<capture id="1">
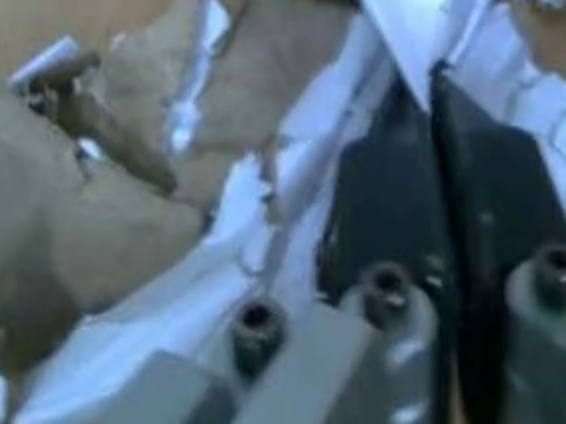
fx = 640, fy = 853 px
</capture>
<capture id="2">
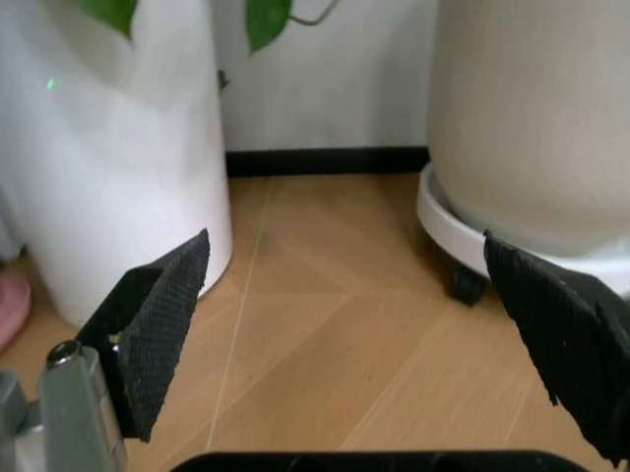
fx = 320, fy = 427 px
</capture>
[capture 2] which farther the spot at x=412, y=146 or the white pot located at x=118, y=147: spot at x=412, y=146
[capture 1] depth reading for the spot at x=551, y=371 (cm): 8.6
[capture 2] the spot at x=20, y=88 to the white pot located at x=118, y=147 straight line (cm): 10.9
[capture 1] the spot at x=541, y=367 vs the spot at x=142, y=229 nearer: spot at x=541, y=367
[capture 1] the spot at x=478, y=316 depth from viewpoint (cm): 9.4
